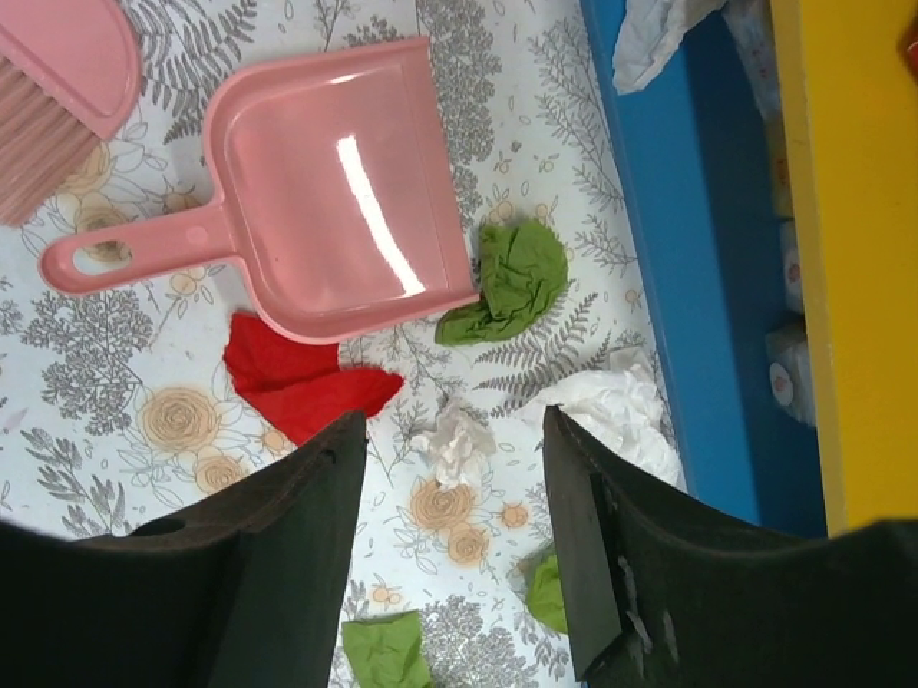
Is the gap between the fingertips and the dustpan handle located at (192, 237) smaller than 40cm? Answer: yes
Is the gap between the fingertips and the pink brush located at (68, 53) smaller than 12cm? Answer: no
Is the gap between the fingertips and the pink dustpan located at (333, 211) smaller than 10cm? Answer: no
